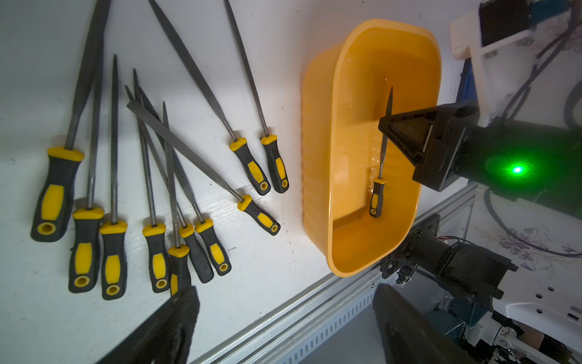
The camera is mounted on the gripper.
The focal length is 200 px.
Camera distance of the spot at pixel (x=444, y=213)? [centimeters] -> 51.2 cm
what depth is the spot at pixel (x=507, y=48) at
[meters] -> 0.161 m
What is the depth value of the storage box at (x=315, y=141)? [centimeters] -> 20.9 cm
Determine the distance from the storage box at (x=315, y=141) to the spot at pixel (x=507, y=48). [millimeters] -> 166 mm
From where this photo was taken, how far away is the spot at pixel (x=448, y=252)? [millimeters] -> 382 mm
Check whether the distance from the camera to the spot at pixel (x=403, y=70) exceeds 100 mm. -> yes
